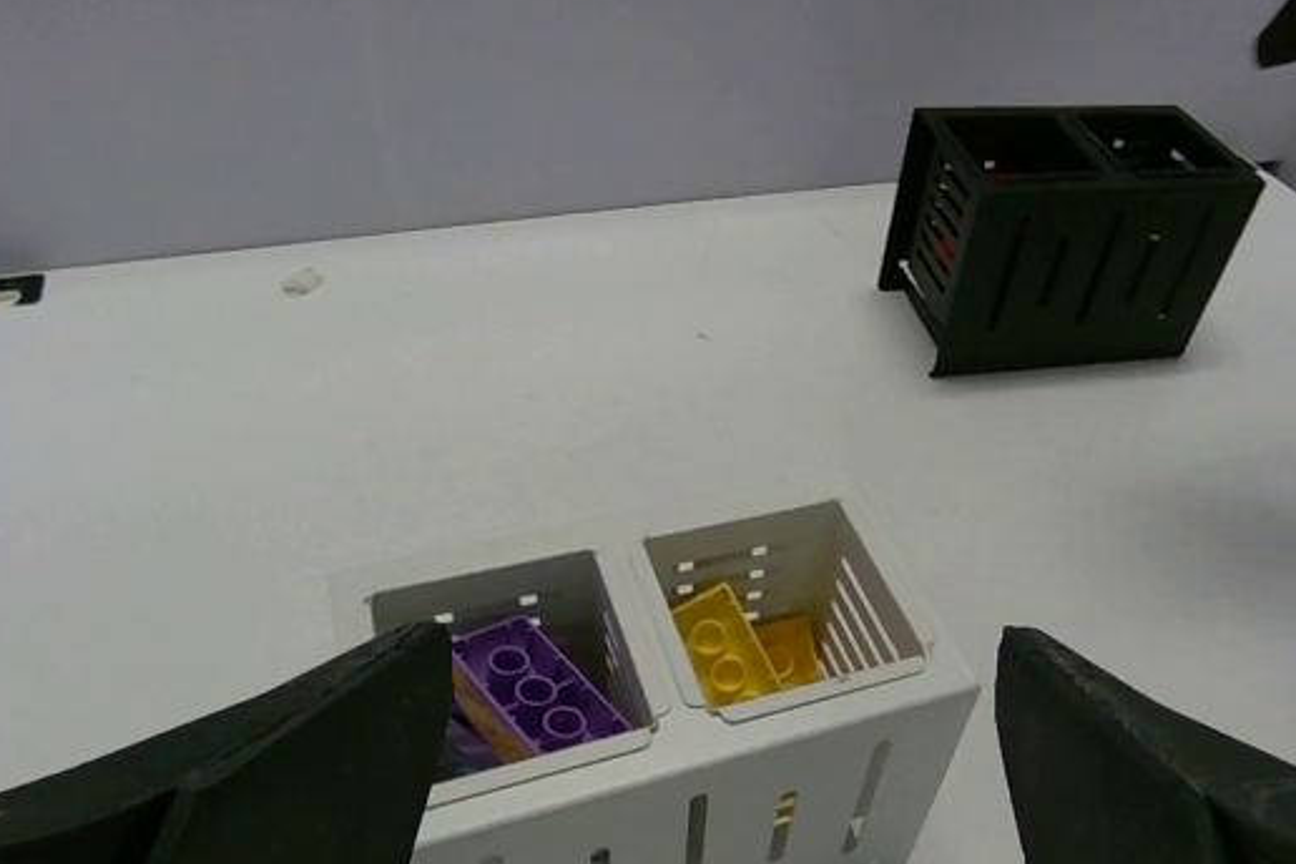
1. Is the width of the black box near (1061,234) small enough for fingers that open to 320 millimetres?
Yes
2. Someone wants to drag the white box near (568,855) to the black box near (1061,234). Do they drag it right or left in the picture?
right
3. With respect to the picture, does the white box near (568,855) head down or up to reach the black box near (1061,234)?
up
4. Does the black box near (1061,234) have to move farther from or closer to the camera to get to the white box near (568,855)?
closer
